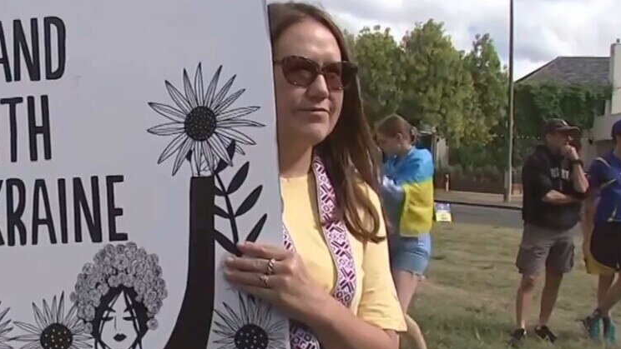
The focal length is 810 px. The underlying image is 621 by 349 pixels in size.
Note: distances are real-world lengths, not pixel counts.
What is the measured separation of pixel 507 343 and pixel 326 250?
4565mm

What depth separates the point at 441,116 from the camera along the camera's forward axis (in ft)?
131

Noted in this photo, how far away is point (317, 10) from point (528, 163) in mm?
4632

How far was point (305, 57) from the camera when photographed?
59.8 inches

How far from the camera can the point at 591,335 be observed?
6147 millimetres

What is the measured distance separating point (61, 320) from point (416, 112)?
38841mm

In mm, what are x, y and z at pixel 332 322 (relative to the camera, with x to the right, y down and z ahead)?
(38, 261, 1431)

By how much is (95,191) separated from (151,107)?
18 cm

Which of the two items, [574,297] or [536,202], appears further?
[574,297]

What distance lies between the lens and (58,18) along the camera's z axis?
1445 millimetres

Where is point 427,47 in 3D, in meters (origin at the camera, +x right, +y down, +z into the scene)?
(5.51, -6.04, 39.29)

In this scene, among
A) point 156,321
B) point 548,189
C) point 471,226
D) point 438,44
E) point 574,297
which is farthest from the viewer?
point 438,44

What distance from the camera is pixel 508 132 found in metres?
27.6

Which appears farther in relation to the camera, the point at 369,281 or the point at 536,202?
the point at 536,202

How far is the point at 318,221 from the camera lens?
1.57m

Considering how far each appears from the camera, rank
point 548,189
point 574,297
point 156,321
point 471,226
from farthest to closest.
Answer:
point 471,226
point 574,297
point 548,189
point 156,321

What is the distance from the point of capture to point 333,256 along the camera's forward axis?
60.7 inches

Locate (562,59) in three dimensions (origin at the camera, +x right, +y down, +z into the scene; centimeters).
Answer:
(1582, -725, 5304)

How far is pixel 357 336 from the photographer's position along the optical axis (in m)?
1.47

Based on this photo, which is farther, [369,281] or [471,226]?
[471,226]

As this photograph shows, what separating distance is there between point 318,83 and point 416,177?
4116mm

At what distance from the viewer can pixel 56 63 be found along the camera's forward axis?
1441 mm

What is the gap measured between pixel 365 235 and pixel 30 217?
64 cm
